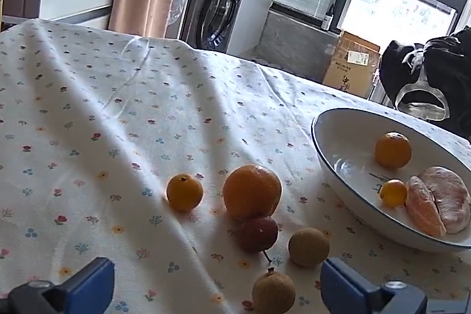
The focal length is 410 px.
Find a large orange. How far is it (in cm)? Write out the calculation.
Position in the image: (252, 190)
Edges: (222, 196), (281, 186)
Apparent size = sqrt((281 - 222)^2 + (196 - 186)^2) = 60 px
Physical size: about 4.0 cm
Distance from the camera = focal length * physical size / apparent size = 410 * 4.0 / 60 = 27.3 cm
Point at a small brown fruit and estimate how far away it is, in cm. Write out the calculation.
Position in the image: (274, 290)
Edges: (256, 311), (289, 278)
Apparent size = sqrt((289 - 256)^2 + (311 - 278)^2) = 47 px
Physical size: about 2.6 cm
Distance from the camera = focal length * physical size / apparent size = 410 * 2.6 / 47 = 22.7 cm
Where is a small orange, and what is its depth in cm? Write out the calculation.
Position in the image: (185, 190)
Edges: (184, 173), (184, 211)
Apparent size = 211 - 173 = 38 px
Physical size: about 2.6 cm
Distance from the camera = focal length * physical size / apparent size = 410 * 2.6 / 38 = 28.1 cm
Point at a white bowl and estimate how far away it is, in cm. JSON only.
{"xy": [345, 135], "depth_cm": 40.1}
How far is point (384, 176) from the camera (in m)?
0.389
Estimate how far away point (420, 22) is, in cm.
248.2
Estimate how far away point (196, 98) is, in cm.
42.7
